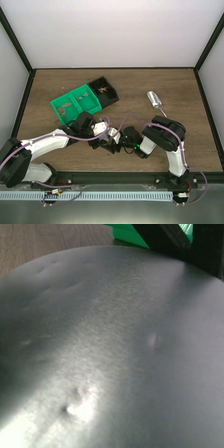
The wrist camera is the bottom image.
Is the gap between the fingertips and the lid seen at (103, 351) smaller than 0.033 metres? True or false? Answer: False
